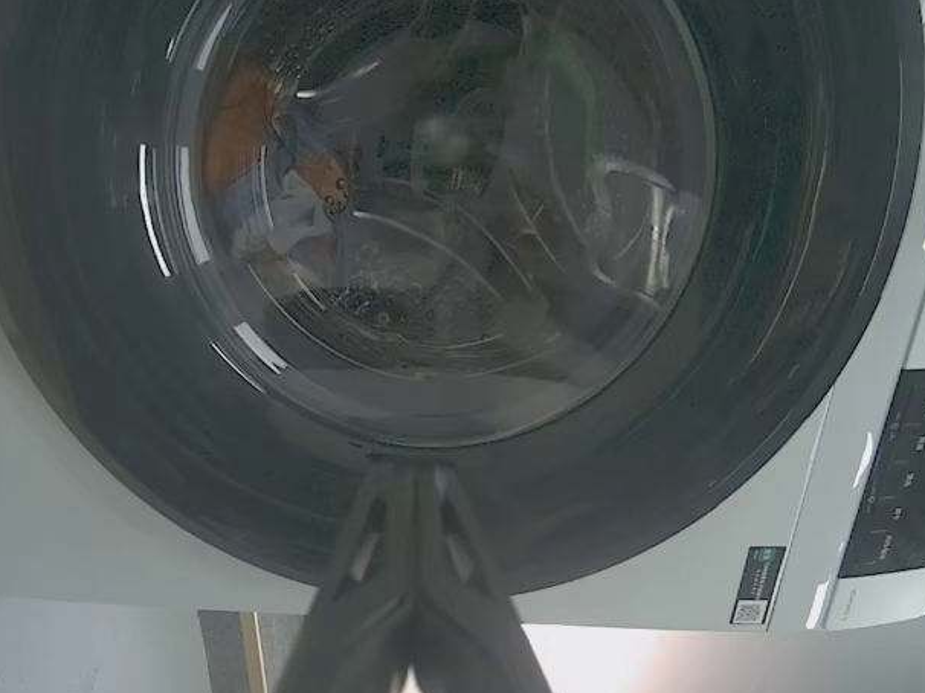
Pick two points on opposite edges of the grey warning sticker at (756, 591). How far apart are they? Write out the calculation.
Actual size ≈ 5.4 cm
Edge pixels: (749, 622), (767, 547)
Size in pixels = √((767 - 749)² + (622 - 547)²) = 77 px
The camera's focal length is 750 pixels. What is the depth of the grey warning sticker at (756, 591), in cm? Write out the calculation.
Depth = focal length × actual size / size in pixels = 750 × 5.4 / 77 = 52.6 cm
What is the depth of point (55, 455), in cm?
52.7
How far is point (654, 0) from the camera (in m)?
0.380
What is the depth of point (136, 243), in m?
0.429
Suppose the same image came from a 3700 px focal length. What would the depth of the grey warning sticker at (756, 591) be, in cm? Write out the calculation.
Depth = focal length × actual size / size in pixels = 3700 × 5.4 / 77 = 259.5 cm
